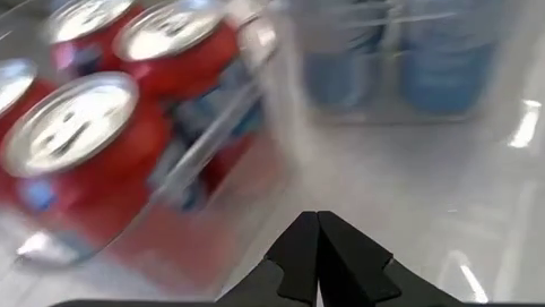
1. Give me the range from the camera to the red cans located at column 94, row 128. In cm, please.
Roughly 14 cm.
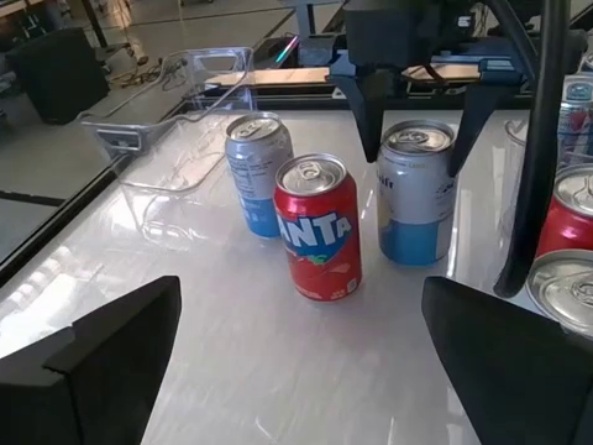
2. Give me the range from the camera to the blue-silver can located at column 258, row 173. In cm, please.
Roughly 38 cm.
